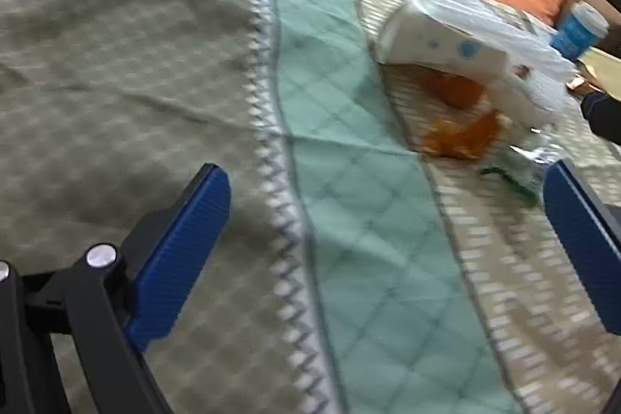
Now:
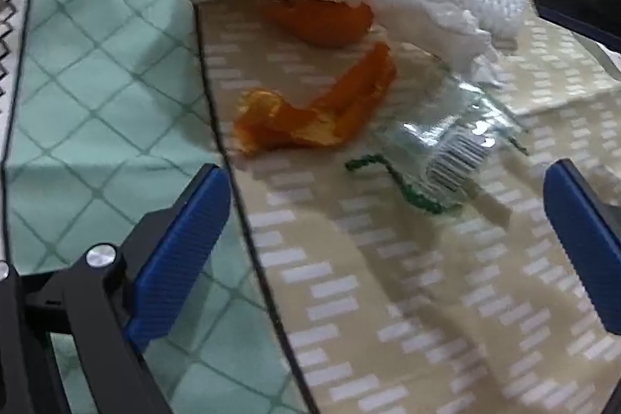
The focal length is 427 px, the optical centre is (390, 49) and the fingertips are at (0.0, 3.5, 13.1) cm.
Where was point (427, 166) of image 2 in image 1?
[531, 177]
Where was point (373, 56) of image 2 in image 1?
[489, 115]
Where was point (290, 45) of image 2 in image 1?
[436, 101]
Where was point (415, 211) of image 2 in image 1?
[514, 202]
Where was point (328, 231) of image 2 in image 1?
[475, 202]
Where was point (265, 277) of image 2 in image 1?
[448, 219]
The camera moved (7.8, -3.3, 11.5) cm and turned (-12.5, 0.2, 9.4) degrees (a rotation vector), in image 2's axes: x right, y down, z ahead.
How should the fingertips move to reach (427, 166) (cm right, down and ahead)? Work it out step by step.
Match in image 1: (531, 177)
Lens distortion: noticeable, but triangulation still works here
Corrected for the turn = (531, 177) rotated by (12.5, -0.2, -9.4) degrees = (535, 57)
Shift in y = 57 - 166 = -109 px
Pixels from centre = 57 - 49 = 8 px
Depth = (focal length * move down - pixels from centre * move ahead) / shift = (427 * (-3.3) - 8 * 11.5) / (-109) = (-1409.1 - 92) / (-109) = -1501.1 / (-109) = 13.8 cm
Right of the camera = (x - centre x) * depth / focal length = (427 - 390) * 13.8 / 427 = 1.2 cm
Down from the camera = (y - centre y) * depth / focal length = (166 - 49) * 13.8 / 427 = 3.8 cm
Offset = (right, down, depth) - fingertips = (1.2, 3.8, 13.8) - (0.0, 3.5, 13.1) = (1.2, 0.3, 0.7) cm
Between the fingers? maybe
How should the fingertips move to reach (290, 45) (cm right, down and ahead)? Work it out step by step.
Match in image 1: (436, 101)
Lens distortion: small
Corrected for the turn = (436, 101) rotated by (12.5, -0.2, -9.4) degrees = (435, 0)
Shift in x = 435 - 290 = 145 px
Pixels from centre = 435 - 390 = 45 px
Depth = (focal length * move right - pixels from centre * move ahead) / shift = (427 * 7.8 - 45 * 11.5) / 145 = (3330.6 - 517.5) / 145 = 2813.1 / 145 = 19.4 cm
Right of the camera = (x - centre x) * depth / focal length = (290 - 390) * 19.4 / 427 = -4.5 cm
Down from the camera = (y - centre y) * depth / focal length = (45 - 49) * 19.4 / 427 = -0.2 cm
Offset = (right, down, depth) - fingertips = (-4.5, -0.2, 19.4) - (0.0, 3.5, 13.1) = (-4.5, -3.7, 6.3) cm
Between the fingers? no
